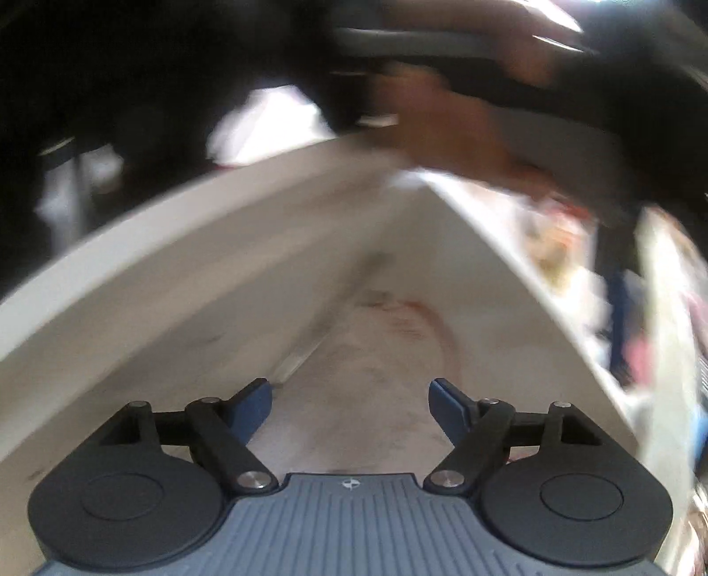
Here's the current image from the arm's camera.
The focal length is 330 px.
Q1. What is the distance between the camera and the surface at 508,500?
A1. 1.9 inches

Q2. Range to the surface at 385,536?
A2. 1.7 inches

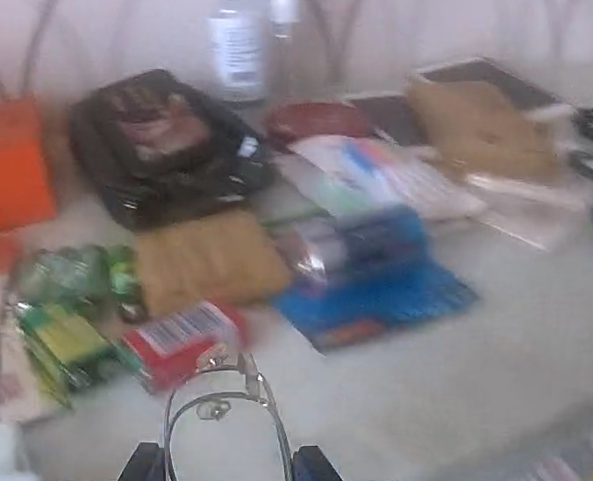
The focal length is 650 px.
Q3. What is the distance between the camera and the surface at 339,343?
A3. 10.4 inches

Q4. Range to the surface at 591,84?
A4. 23.4 inches

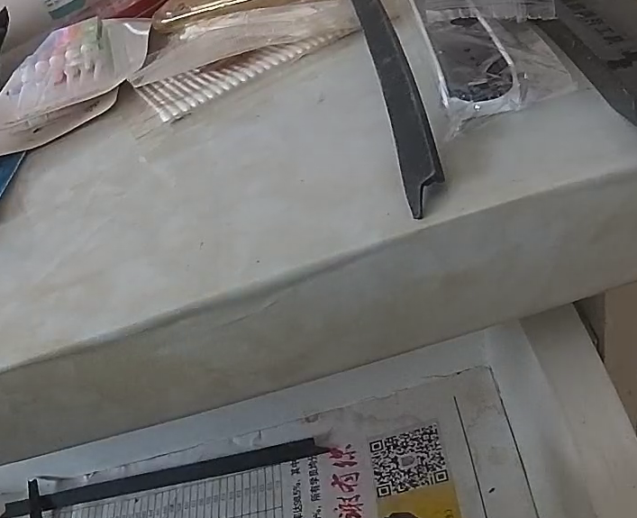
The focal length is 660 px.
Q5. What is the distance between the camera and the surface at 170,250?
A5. 6.5 inches

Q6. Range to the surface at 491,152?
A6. 5.6 inches

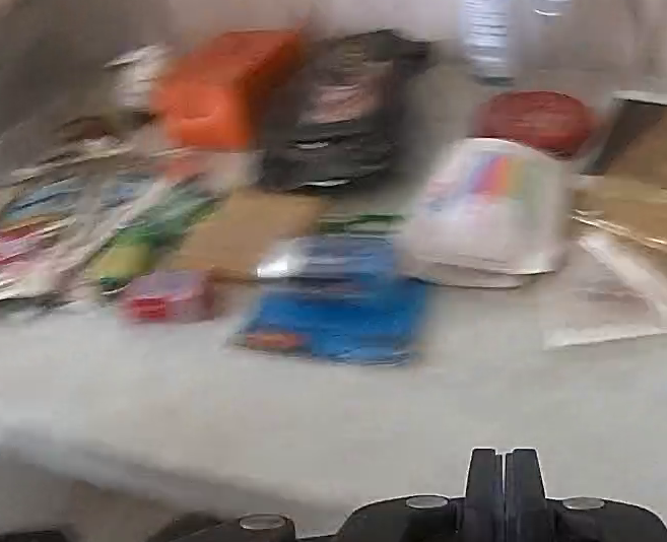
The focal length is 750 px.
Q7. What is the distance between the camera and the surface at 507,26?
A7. 18.7 inches

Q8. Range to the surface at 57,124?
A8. 23.4 inches

